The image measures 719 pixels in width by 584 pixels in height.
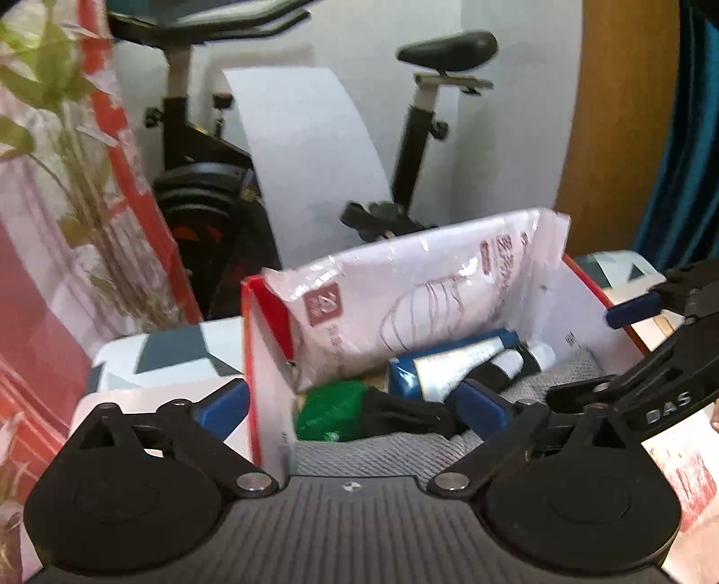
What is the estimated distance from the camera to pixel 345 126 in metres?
0.773

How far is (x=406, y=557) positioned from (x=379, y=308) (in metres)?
0.240

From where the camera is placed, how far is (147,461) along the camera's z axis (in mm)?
59

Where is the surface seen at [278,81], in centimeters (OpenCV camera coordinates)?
(-18.4, -54.4, 67.8)

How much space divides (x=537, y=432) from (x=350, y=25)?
108.3cm

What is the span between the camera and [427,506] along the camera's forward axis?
0.053 meters

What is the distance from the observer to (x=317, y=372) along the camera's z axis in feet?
0.964

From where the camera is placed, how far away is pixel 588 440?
67 millimetres

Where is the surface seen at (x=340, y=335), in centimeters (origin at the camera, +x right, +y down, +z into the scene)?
(-1.1, 2.6, 27.6)

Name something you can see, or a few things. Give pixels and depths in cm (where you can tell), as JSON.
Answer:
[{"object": "curved white sheet", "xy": [305, 148], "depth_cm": 72.1}, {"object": "blue packet", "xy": [450, 364], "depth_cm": 30.0}, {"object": "green pouch", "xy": [333, 410], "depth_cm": 26.3}, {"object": "white mask pack", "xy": [426, 305], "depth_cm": 28.8}, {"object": "blue curtain", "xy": [692, 157]}, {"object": "exercise bike", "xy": [418, 148], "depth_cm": 77.4}]

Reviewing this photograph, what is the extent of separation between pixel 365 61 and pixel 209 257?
740 millimetres

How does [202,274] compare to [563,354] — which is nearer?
[563,354]

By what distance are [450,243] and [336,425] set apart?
0.588 feet

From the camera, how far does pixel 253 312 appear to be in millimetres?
268

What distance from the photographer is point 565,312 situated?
29.2 centimetres

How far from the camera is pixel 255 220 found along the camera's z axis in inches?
31.15

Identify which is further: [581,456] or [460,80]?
[460,80]

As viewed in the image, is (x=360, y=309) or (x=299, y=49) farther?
(x=299, y=49)
